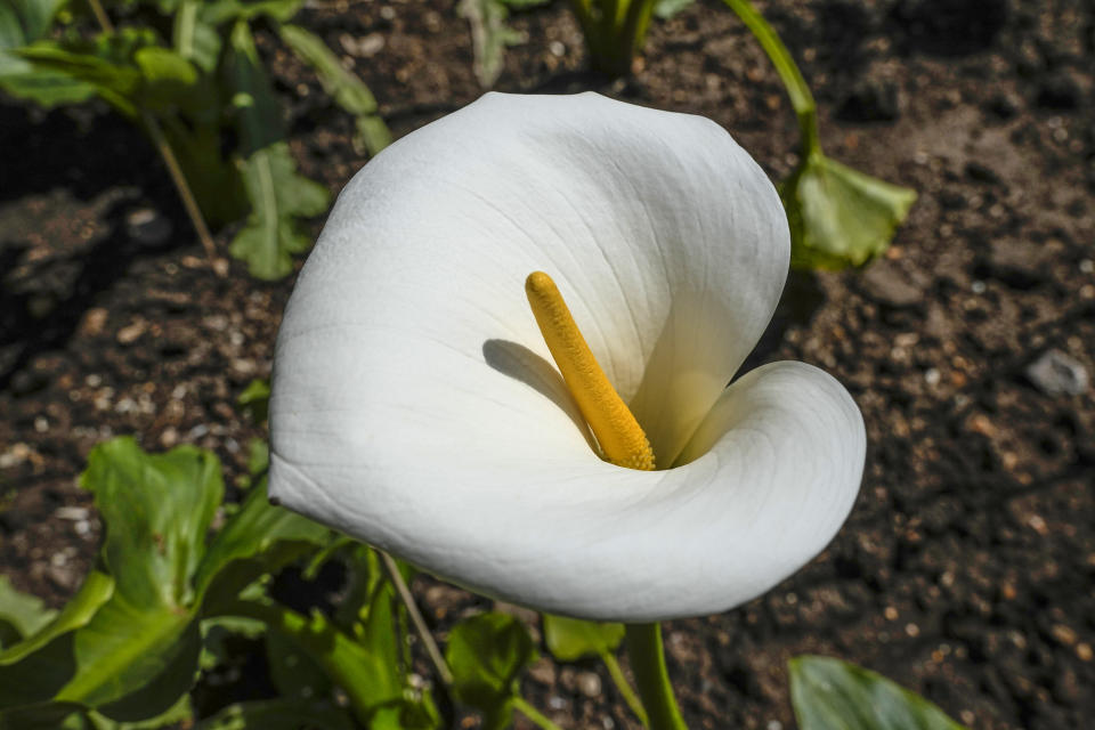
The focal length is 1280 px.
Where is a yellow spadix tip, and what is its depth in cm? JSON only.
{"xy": [586, 379], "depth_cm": 26.9}
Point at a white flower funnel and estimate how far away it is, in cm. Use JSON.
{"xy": [488, 390], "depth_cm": 25.8}
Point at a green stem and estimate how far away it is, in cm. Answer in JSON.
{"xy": [181, 187], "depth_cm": 49.9}
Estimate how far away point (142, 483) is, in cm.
35.4
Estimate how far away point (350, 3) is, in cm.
62.8
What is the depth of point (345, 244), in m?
0.257
